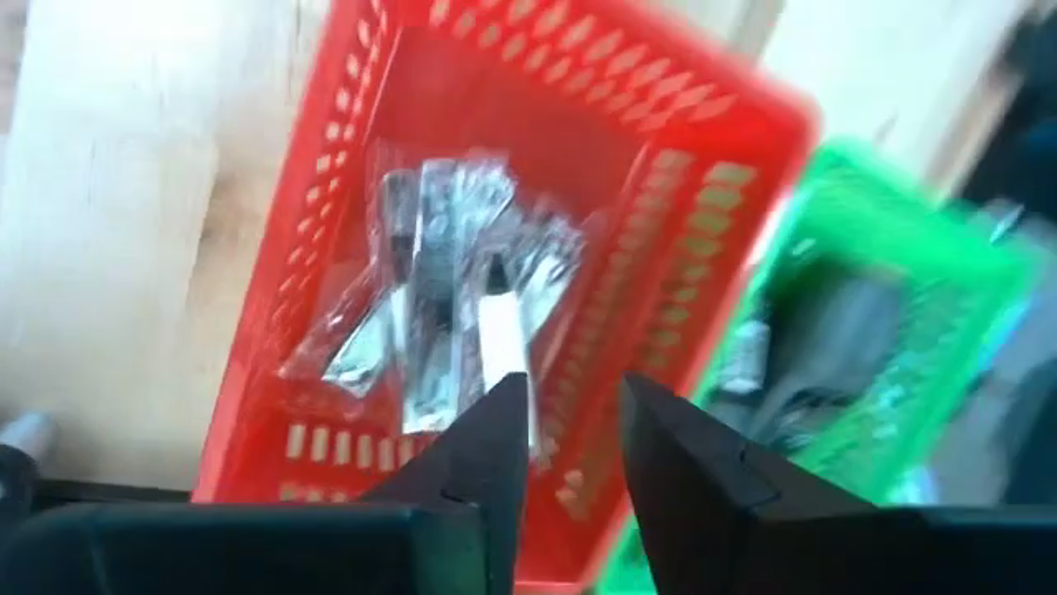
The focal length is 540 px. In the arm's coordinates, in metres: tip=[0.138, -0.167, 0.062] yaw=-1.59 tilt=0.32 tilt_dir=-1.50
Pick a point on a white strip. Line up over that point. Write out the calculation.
White strip: at (496, 339)
Going straight down, the gripper lands at: (503, 305)
Gap right in the picture ≈ -0.003 m
Gap up in the picture ≈ -0.010 m
Picture right, in the arm's axes = (cos(yaw), sin(yaw)) = (cos(-1.59), sin(-1.59)) = (-0.019, -1.000)
Picture up, in the arm's axes = (-sin(yaw), cos(yaw)) = (1.000, -0.019)
Move = gap right · picture right + gap up · picture up = -0.003 · (-0.019, -1.000) + (-0.010) · (1.000, -0.019) = (-0.010, 0.003) m
Goal = tip + move = (0.138, -0.167) + (-0.010, 0.003) = (0.128, -0.164) m
Length of the move = √((-0.010)² + 0.003²) = 0.010 m
Lined up to begin with (within 0.02 m)? 0.010 < 0.02, so yes
